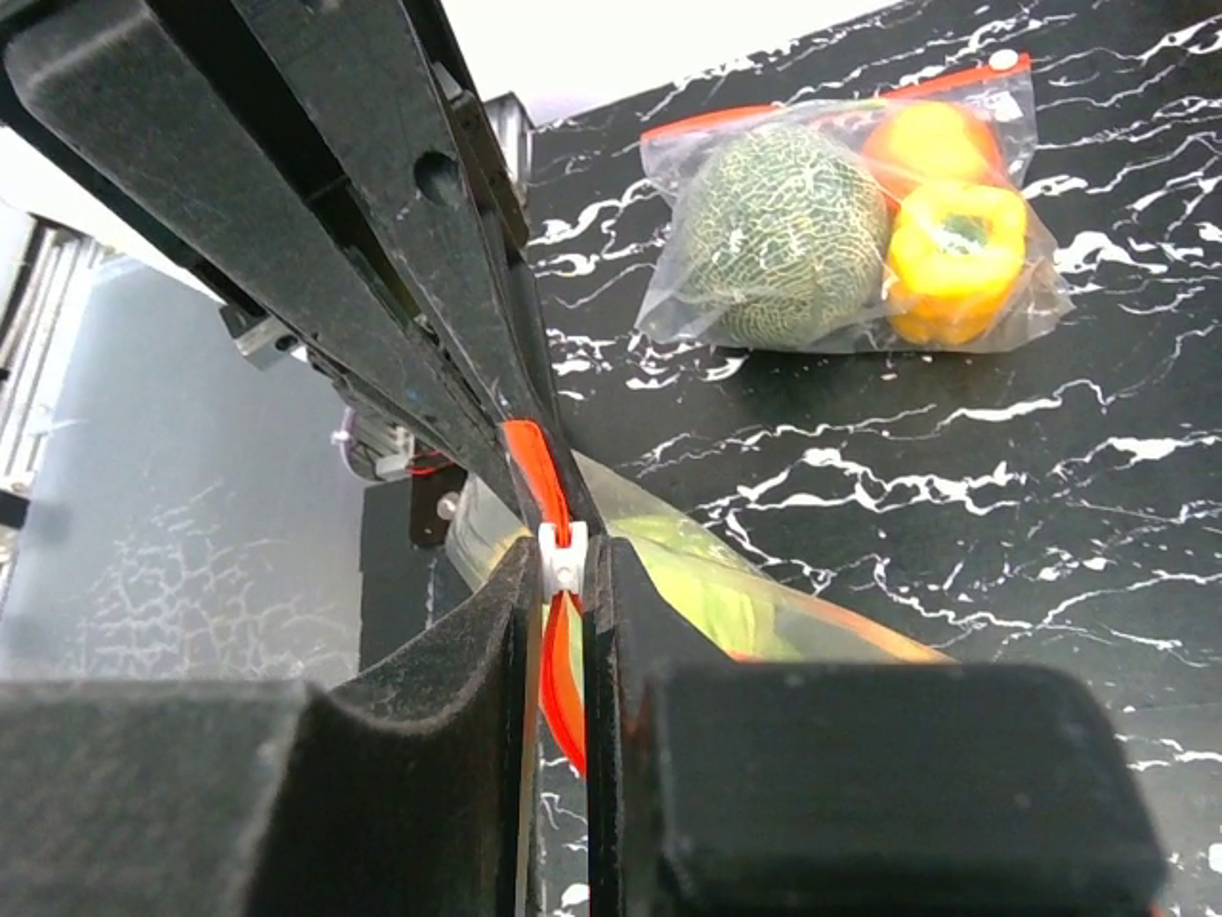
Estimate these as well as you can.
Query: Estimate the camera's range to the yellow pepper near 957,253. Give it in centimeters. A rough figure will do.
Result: 37cm
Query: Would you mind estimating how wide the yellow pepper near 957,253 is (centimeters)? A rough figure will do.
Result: 6cm
